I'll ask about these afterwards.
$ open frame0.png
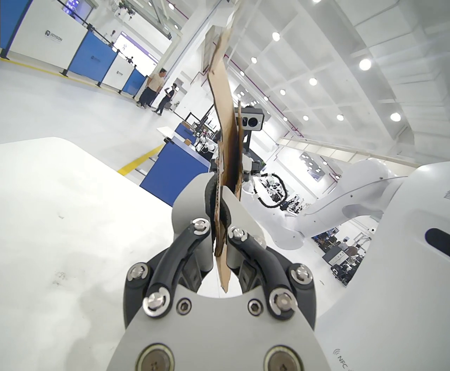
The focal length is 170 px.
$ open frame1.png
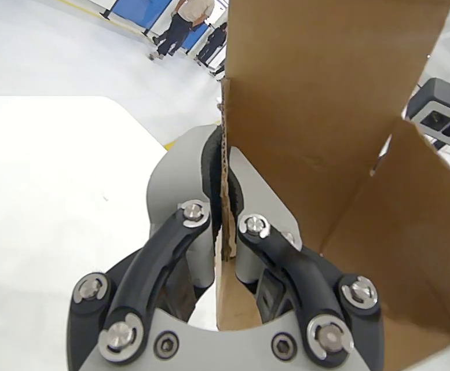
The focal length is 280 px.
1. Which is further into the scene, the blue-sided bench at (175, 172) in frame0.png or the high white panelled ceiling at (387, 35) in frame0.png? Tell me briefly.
Probably the high white panelled ceiling.
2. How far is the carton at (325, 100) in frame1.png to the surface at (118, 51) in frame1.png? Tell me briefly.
Best guess: 11.9 ft.
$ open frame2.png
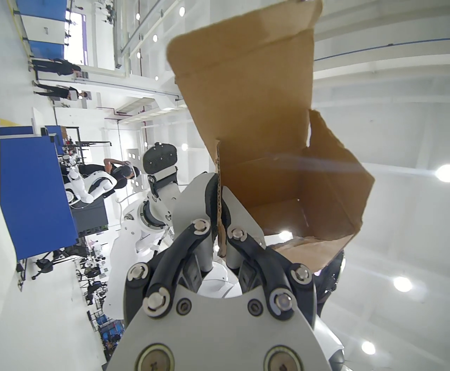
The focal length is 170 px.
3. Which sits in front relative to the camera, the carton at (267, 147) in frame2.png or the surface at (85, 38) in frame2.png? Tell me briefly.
The carton at (267, 147) in frame2.png is nearer the lens.
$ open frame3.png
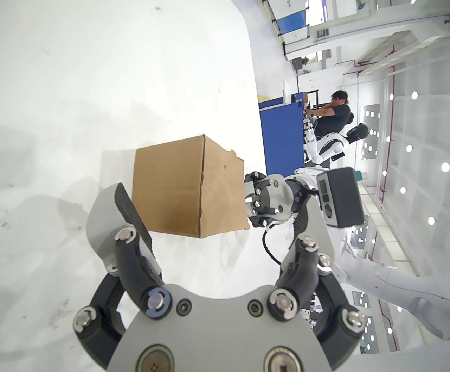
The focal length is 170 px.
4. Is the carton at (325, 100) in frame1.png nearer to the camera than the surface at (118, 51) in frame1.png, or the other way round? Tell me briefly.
Going with the carton at (325, 100) in frame1.png.
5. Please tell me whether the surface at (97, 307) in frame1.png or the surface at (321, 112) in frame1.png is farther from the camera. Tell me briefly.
the surface at (321, 112) in frame1.png
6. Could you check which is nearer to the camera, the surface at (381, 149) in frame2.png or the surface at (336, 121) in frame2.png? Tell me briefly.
The surface at (381, 149) in frame2.png is nearer the lens.
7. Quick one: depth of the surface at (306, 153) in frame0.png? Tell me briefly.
That's 20.7 ft.
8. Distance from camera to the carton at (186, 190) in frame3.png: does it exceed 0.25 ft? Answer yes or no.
yes
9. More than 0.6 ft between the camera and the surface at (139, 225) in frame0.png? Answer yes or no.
yes
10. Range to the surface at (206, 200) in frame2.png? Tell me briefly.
It's roughly 0.3 ft from the lens.
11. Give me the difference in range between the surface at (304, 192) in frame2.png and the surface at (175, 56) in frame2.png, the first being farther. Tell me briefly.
Just about 0.3 ft.
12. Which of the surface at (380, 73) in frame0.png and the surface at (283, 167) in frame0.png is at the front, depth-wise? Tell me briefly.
Closer: the surface at (380, 73) in frame0.png
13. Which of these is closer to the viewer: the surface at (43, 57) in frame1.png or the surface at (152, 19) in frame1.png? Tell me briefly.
Pretty sure it's the surface at (43, 57) in frame1.png.
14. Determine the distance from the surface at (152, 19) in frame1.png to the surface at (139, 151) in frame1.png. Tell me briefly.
Approximately 16.2 ft.
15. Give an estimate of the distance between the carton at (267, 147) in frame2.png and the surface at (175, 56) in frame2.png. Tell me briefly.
Roughly 0.3 ft in a straight line.
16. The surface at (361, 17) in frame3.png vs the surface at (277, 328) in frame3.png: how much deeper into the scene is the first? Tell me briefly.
I'd say 11.6 ft.
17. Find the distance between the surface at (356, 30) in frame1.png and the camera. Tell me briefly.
0.4 ft, roughly.
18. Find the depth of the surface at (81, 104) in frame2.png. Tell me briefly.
Depth: 18.6 ft.
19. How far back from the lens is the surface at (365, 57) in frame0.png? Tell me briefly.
Maybe 9.6 ft.
